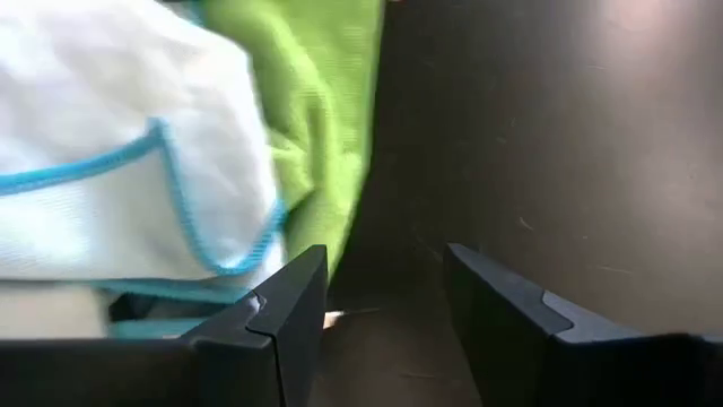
Quick one: gripper-relative move to the green towel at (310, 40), all three components? (Unit: centimeters) No need to be exact.
Left 4cm, up 7cm, forward 10cm

